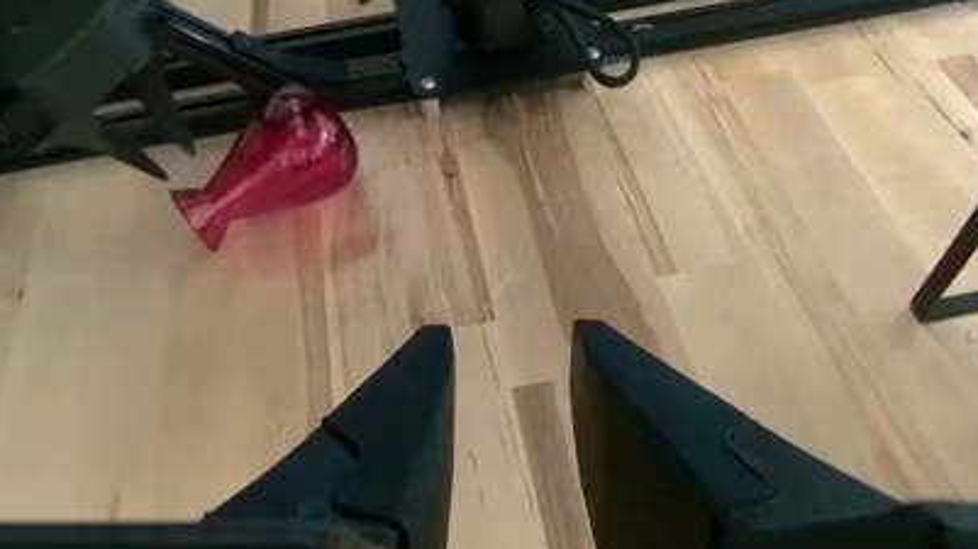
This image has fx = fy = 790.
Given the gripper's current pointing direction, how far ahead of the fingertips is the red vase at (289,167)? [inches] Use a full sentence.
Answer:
In the gripper's forward direction, the gap from the tips to the red vase at (289,167) measures 12.9 in.
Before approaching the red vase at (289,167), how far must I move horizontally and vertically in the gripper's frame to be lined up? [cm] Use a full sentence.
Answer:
The alignment correction needed for the red vase at (289,167) in the end effector's frame is 9.5 cm left and 7.2 cm down.
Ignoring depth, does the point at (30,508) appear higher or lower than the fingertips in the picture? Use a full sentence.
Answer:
The point at (30,508) is lower in the picture.
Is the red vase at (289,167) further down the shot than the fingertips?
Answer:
No.
